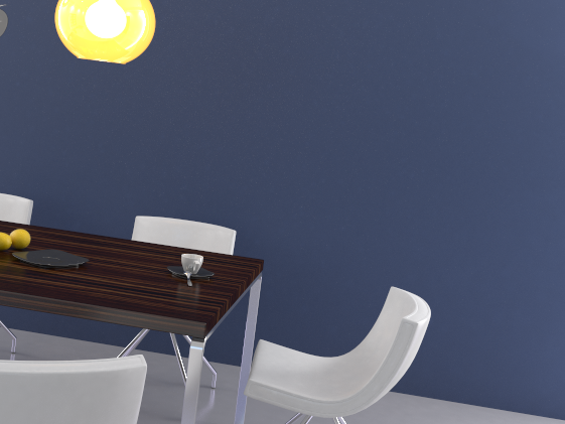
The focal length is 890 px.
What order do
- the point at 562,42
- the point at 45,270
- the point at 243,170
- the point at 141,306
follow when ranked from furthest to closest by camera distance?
the point at 243,170 → the point at 562,42 → the point at 45,270 → the point at 141,306

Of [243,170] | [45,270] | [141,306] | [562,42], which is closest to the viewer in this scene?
[141,306]

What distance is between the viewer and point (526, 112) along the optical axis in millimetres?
4514

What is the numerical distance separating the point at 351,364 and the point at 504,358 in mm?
1519

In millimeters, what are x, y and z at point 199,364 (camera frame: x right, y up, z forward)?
(-248, -455, 2707)

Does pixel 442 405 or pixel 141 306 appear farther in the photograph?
pixel 442 405

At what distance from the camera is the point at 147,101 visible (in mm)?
4768

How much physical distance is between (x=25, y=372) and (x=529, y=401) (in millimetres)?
3281

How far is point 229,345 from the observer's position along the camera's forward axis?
486 cm

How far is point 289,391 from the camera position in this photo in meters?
3.05

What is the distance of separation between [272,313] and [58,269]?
185cm

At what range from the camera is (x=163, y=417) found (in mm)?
4021

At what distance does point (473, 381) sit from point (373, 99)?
1557 mm

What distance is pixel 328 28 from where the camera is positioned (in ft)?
15.1

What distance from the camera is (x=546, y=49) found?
4463 millimetres

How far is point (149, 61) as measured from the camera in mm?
4743

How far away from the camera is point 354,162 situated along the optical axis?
466 centimetres

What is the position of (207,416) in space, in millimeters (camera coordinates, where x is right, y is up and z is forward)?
(-338, -923, 4099)

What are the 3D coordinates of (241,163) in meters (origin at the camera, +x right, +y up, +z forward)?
(-0.22, 0.26, 4.74)

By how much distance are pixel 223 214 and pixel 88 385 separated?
2.71 m

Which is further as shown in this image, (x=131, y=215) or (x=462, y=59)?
(x=131, y=215)

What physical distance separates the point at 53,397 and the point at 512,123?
10.2 ft

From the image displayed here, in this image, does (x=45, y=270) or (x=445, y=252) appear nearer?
(x=45, y=270)
